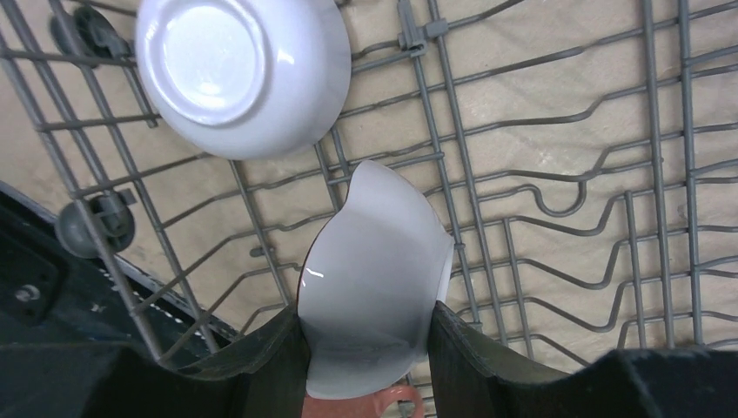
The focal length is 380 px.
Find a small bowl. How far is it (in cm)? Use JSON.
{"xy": [244, 60], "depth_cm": 16.6}
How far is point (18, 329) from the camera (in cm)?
31.3
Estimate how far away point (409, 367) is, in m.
0.13
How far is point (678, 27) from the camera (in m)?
0.19
